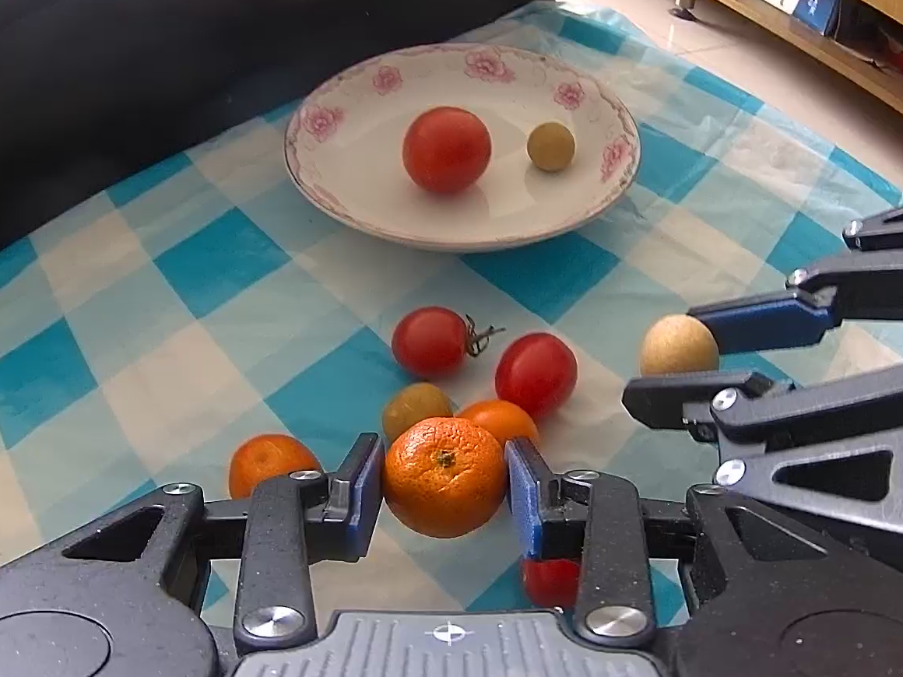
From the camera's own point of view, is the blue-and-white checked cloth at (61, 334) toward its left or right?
left
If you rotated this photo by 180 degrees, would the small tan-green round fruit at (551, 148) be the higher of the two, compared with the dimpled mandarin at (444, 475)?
no
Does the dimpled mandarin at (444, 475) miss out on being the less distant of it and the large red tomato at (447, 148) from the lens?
no
